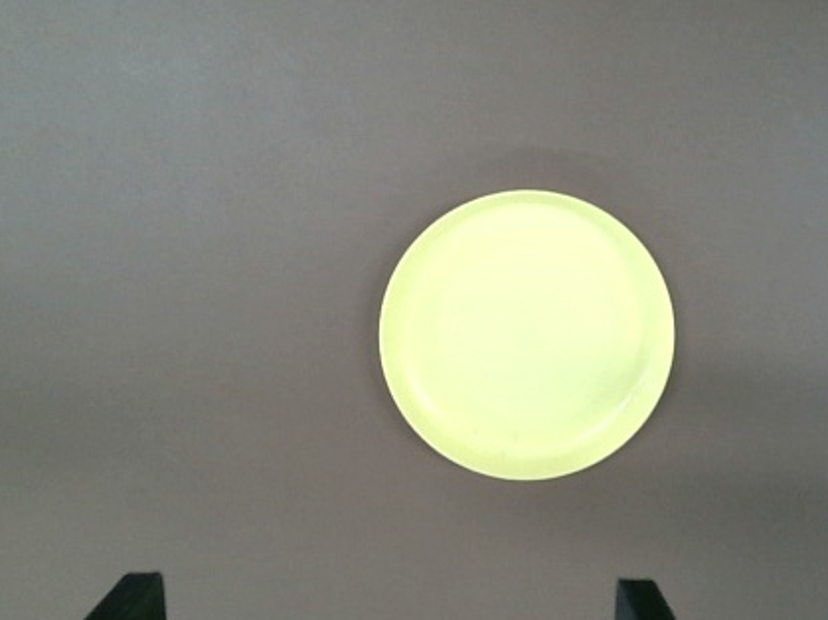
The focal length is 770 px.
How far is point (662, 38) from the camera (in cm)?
47.2
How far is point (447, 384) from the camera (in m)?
0.499
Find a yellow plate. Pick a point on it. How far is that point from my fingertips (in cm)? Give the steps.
Where the fingertips would meet: pixel (399, 595), depth: about 16.4 cm
Yellow plate: pixel (526, 318), depth: about 49.3 cm
Forward = object depth - fingertip depth = 49.3 - 16.4 = 32.9 cm
Right of the fingertips: about 6.0 cm
Down from the fingertips: about -5.9 cm
Straight-line distance = sqrt(forward^2 + right^2 + down^2) = sqrt(32.9^2 + 6.0^2 + (-5.9)^2) = 34.0 cm
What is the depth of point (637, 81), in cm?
47.6
